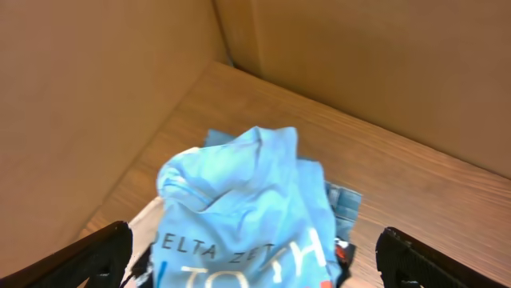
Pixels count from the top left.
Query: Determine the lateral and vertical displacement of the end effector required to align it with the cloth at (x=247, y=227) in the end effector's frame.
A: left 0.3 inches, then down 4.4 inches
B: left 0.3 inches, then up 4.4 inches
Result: A
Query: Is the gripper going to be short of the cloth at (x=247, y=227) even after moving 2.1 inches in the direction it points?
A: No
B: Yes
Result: B
